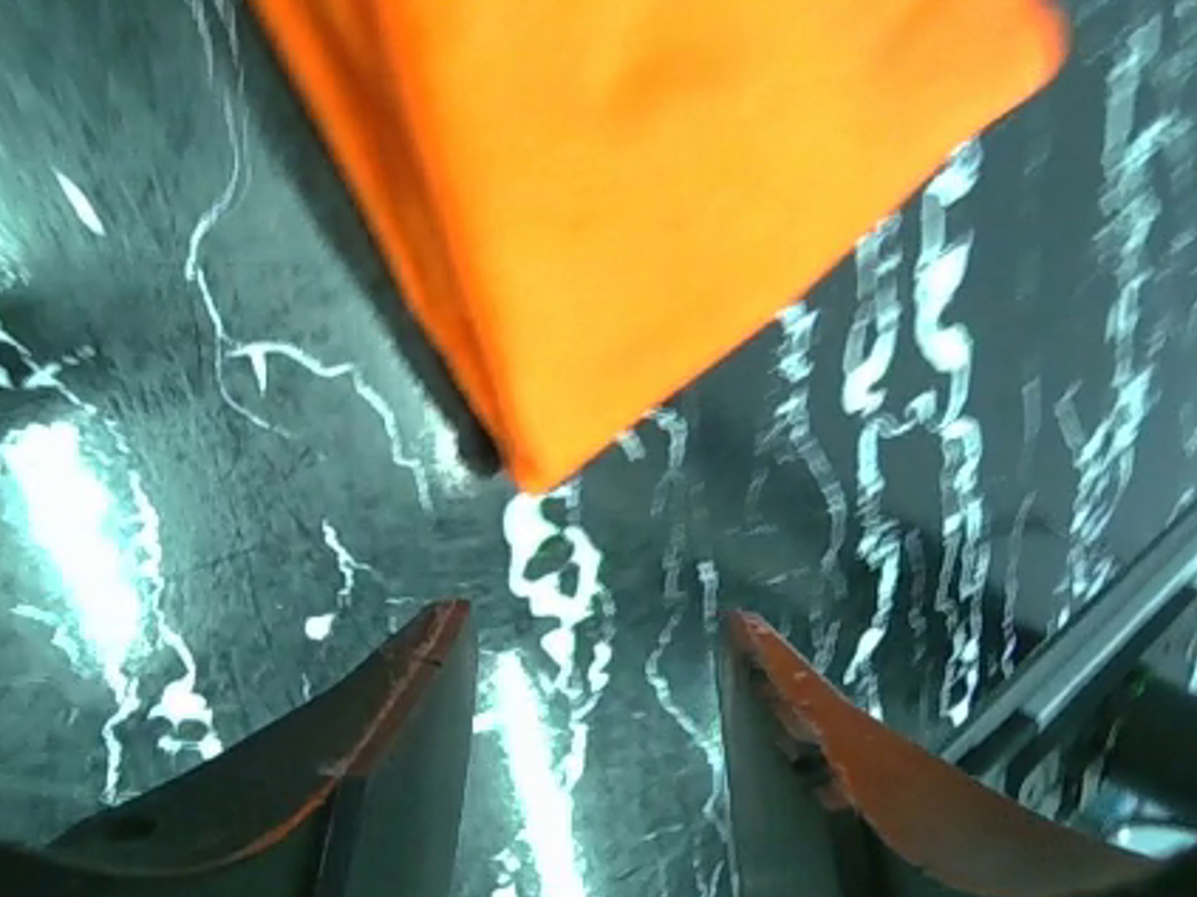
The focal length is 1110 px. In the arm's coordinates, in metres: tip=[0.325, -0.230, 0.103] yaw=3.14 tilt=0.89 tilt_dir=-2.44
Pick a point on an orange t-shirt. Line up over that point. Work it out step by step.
Orange t-shirt: at (626, 55)
Spot straight below the gripper: (269, 469)
Gap right in the image ≈ 0.059 m
Gap up in the image ≈ 0.076 m
Image right, in the arm's axes = (cos(yaw), sin(yaw)) = (cos(3.14), sin(3.14)) = (-1.000, 0.002)
Image up, in the arm's axes = (-sin(yaw), cos(yaw)) = (-0.002, -1.000)
Move = gap right · image right + gap up · image up = 0.059 · (-1.000, 0.002) + 0.076 · (-0.002, -1.000) = (-0.059, -0.076) m
Target = tip + move = (0.325, -0.230) + (-0.059, -0.076) = (0.266, -0.306) m
Distance to move = √((-0.059)² + (-0.076)²) = 0.096 m
Lined up already (within 0.02 m)? 0.096 ≥ 0.02, so no
